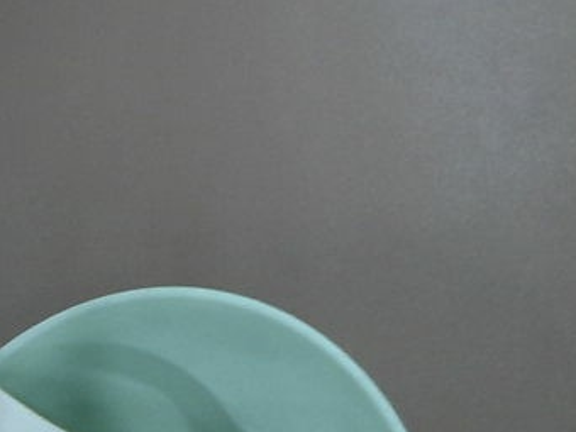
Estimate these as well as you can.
Checking: how far is the surface at (227, 373) from the bowl at (287, 371) in mm?
18 mm
what depth is the surface at (504, 417) at
A. 491 mm B. 238 mm
B.
I'm wondering how far the surface at (556, 2) is from the surface at (121, 337).
A. 352 mm B. 211 mm
B.
